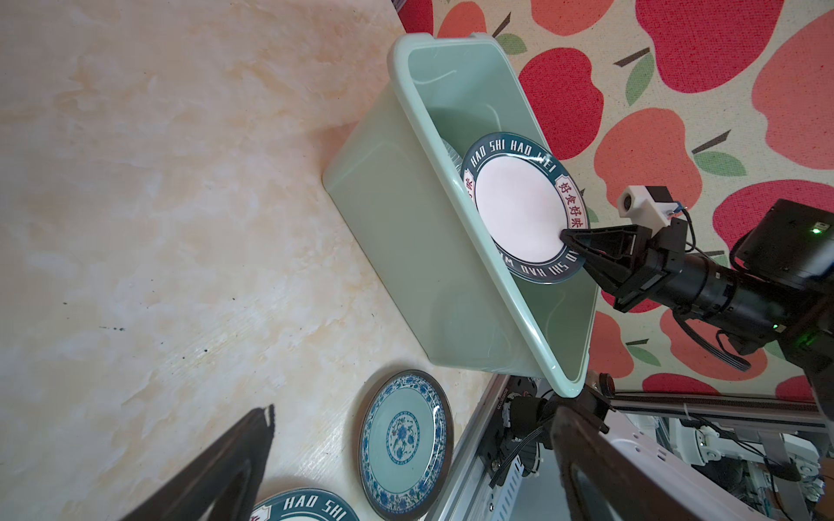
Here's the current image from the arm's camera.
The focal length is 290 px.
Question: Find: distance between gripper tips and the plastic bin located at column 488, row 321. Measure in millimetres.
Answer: 226

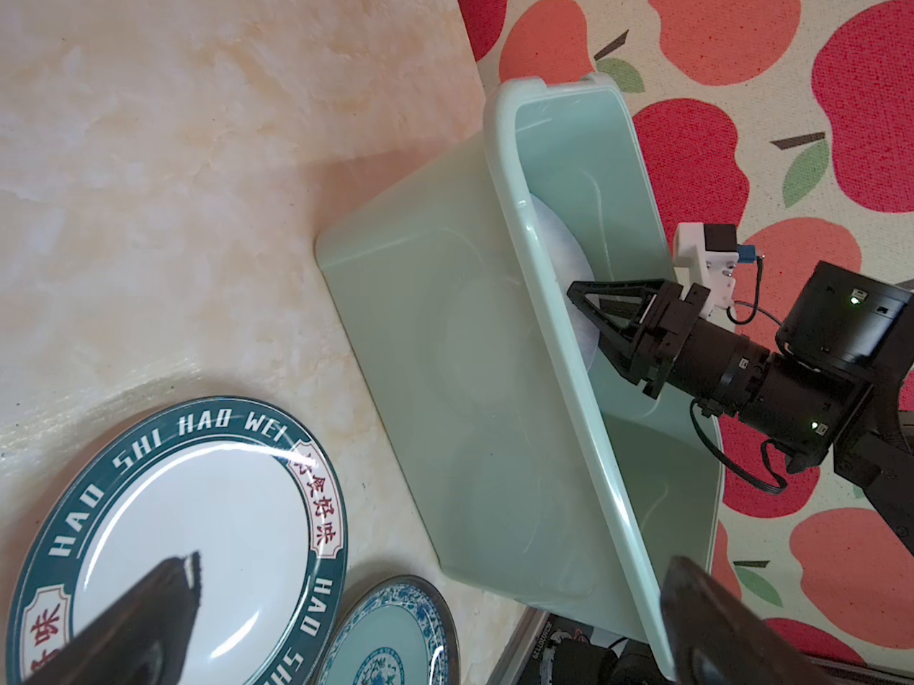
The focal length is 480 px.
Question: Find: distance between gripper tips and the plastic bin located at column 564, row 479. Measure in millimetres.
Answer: 218

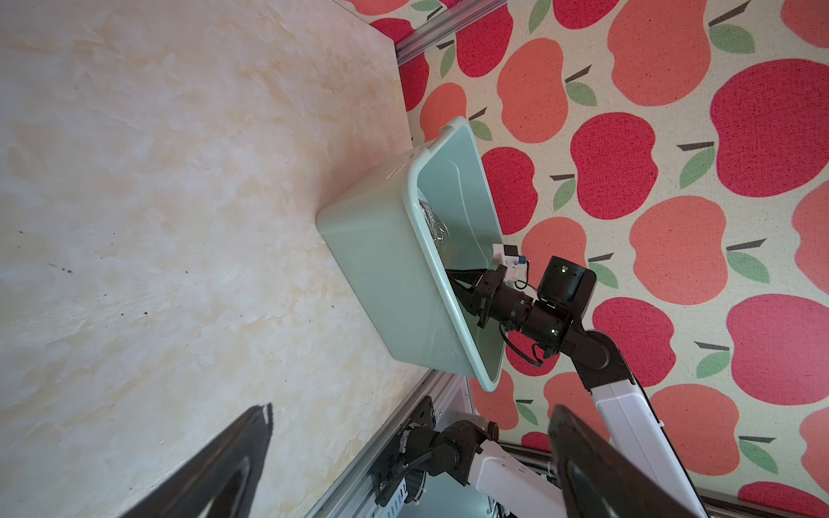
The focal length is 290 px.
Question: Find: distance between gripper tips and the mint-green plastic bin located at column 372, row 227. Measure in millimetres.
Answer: 282

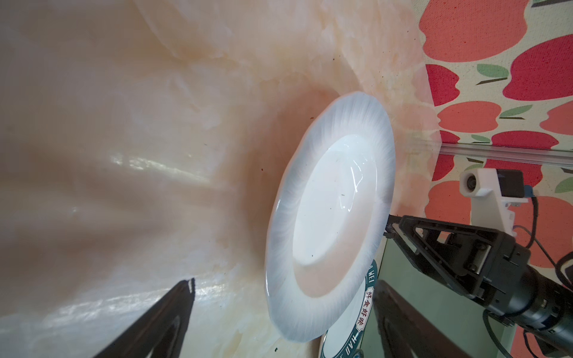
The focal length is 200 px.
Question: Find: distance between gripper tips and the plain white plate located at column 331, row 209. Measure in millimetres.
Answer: 144

